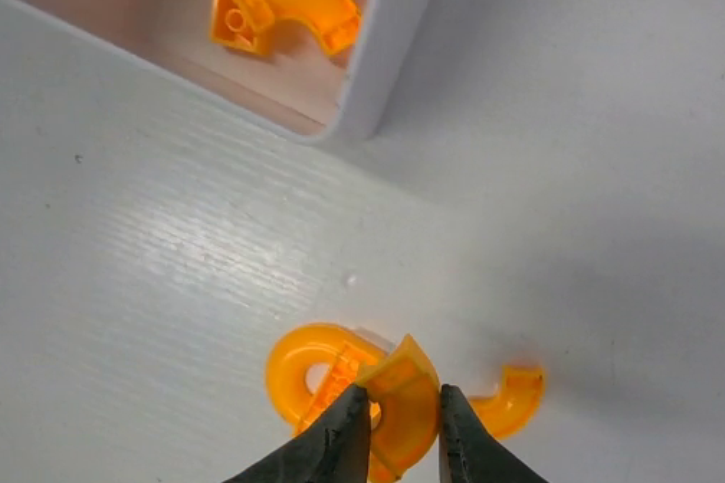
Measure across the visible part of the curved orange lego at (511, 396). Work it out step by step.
Physical span ≈ 1.8 cm
Opposite edges: (501, 384), (530, 418)
Span in the image = √((530 − 501)² + (418 − 384)²) = 45 px
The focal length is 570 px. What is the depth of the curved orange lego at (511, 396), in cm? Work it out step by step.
Distance from the camera = focal length × physical span ÷ span in the image = 570 × 1.8 ÷ 45 = 22.8 cm
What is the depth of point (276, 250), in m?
0.212
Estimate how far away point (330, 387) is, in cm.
22.2
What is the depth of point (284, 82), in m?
0.191
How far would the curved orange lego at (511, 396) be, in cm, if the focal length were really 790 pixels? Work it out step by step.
Distance from the camera = focal length × physical span ÷ span in the image = 790 × 1.8 ÷ 45 = 31.6 cm
